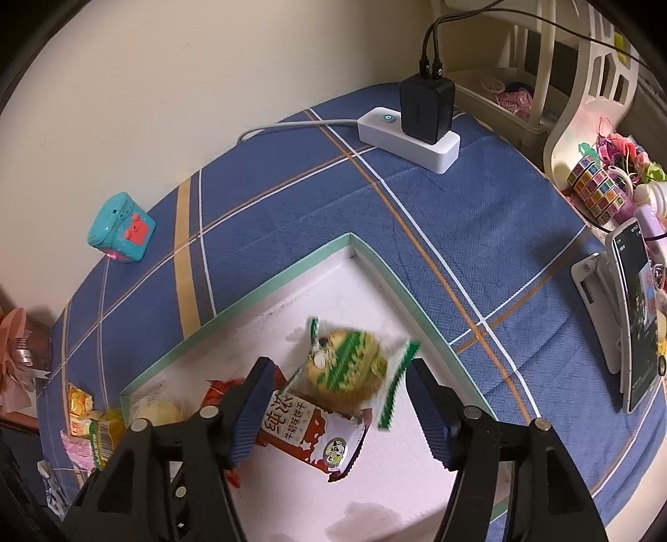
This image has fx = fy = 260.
z offset point (151, 195) from point (413, 230) (cm): 11.4
point (227, 377) distance to camera (cm): 19.7
point (340, 498)/point (364, 125) farther from lens: point (364, 125)
point (221, 256) z distance from camera (cm): 24.7
true distance point (329, 233) to point (340, 498) (cm): 22.1
point (329, 233) distance from lens (cm): 22.9
point (227, 377) distance from point (413, 230) (cm): 20.5
